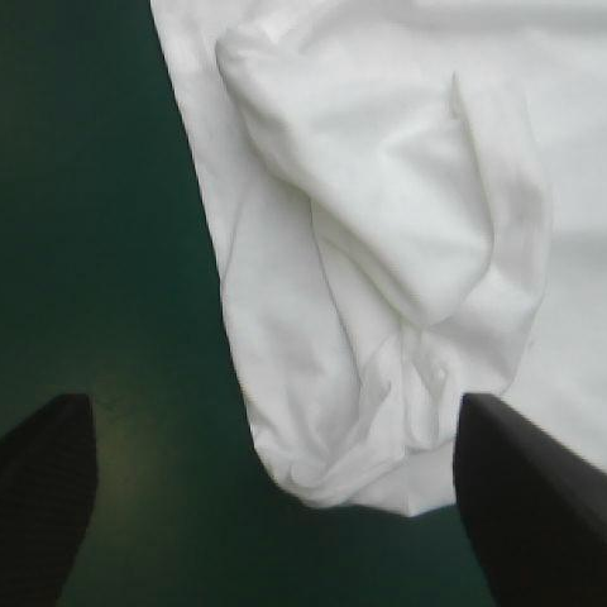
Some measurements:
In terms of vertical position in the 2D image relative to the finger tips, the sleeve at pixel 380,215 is further up.
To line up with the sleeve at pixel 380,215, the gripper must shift right.
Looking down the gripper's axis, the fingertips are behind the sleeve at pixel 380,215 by 6.2 in.
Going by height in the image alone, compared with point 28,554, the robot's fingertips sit higher.
